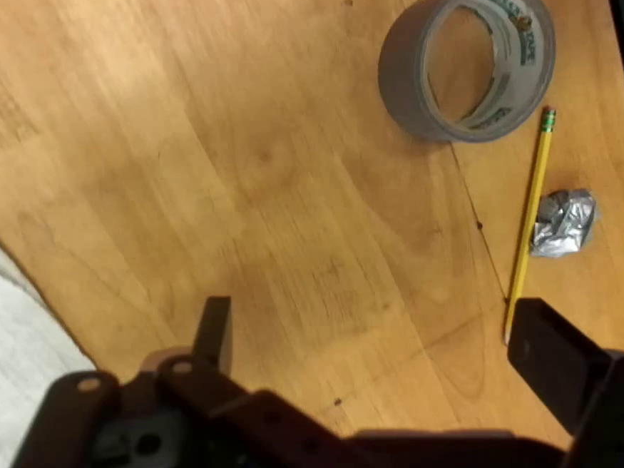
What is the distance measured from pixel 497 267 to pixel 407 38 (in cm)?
19.1

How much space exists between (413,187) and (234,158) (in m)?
0.128

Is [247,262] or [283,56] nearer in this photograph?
[283,56]

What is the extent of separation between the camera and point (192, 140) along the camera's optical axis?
319 millimetres

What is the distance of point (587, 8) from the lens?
379 millimetres

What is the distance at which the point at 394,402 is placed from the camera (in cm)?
41.2

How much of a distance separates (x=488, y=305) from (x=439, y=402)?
8.7 cm

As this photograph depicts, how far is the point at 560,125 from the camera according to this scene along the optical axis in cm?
39.6

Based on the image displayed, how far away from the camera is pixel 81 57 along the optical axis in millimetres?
290

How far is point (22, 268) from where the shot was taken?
305 mm

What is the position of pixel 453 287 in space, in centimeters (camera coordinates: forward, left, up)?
(40.2, -10.6, -4.0)

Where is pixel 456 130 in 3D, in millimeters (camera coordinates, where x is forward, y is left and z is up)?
(318, -85, 61)

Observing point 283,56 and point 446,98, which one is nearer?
point 283,56

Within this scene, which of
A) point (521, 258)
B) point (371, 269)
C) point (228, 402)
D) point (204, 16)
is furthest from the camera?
point (521, 258)

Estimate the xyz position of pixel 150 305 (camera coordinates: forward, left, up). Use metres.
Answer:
(0.335, 0.106, -0.047)

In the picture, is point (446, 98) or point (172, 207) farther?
point (446, 98)

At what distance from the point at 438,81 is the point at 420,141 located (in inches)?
1.60

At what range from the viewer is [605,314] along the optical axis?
17.84 inches

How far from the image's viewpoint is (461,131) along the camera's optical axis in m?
0.319

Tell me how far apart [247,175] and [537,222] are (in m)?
0.219

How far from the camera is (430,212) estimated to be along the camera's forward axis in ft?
1.250

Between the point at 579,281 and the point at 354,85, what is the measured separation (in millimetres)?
249

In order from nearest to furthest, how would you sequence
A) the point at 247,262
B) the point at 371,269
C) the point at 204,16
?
1. the point at 204,16
2. the point at 247,262
3. the point at 371,269
